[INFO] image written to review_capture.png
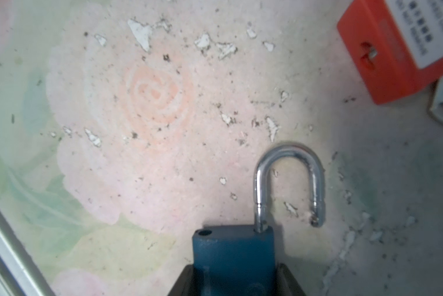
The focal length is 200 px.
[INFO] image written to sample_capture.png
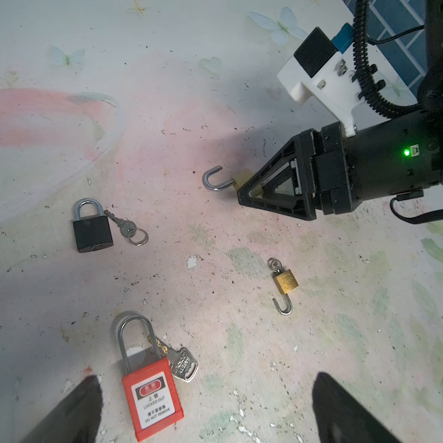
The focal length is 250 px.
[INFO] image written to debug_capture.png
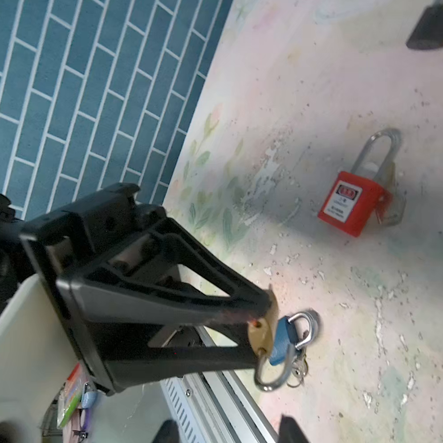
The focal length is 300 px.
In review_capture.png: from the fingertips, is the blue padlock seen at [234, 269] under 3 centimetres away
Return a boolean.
true
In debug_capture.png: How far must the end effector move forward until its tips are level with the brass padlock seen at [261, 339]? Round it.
4 centimetres
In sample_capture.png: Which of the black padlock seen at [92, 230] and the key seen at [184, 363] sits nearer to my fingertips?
the key
